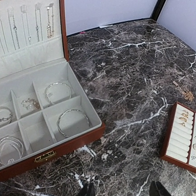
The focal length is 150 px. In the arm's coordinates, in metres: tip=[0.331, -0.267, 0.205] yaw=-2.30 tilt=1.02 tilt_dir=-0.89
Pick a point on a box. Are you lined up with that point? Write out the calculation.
Box: at (47, 156)
Where the gripper would land if it went straight down: (96, 194)
Gap right in the image: about -0.086 m
Gap up in the image: about 0.050 m
Image right, in the arm's axes = (cos(yaw), sin(yaw)) = (cos(-2.30), sin(-2.30)) = (-0.666, -0.746)
Image up, in the arm's axes = (-sin(yaw), cos(yaw)) = (0.746, -0.666)
Move = gap right * image right + gap up * image up = -0.086 * (-0.666, -0.746) + 0.050 * (0.746, -0.666) = (0.095, 0.031) m
Target = tip + move = (0.331, -0.267) + (0.095, 0.031) = (0.426, -0.236) m
Length of the move = sqrt(0.095^2 + 0.031^2) = 0.100 m
Lined up (within 0.02 m)? 0.100 >= 0.02, so no
